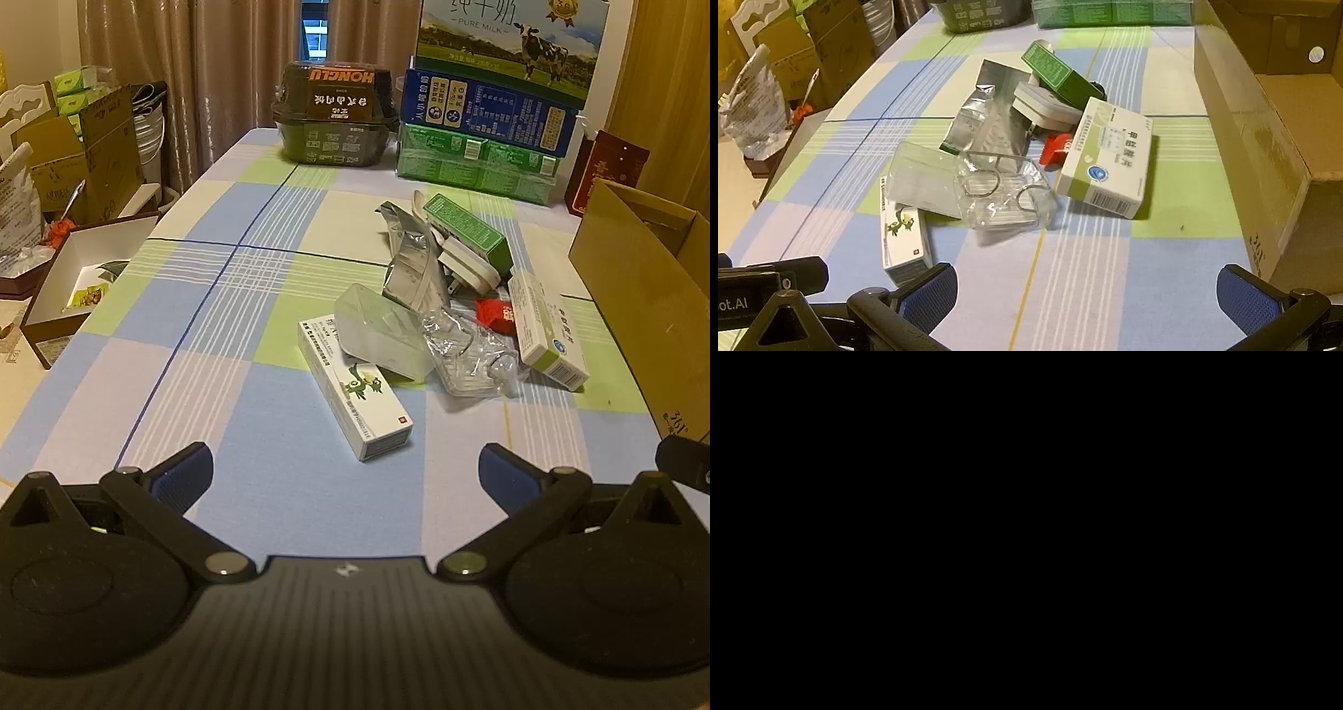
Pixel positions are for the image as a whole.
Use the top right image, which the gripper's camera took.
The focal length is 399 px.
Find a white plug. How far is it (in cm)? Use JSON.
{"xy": [1043, 108], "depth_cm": 39.7}
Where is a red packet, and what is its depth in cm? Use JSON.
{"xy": [1055, 148], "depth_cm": 39.3}
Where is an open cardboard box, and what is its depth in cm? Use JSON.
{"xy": [1328, 145], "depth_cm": 37.9}
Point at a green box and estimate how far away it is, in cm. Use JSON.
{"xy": [1060, 74], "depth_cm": 42.1}
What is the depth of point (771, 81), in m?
0.938
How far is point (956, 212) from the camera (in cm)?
35.0
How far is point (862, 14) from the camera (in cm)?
130.0
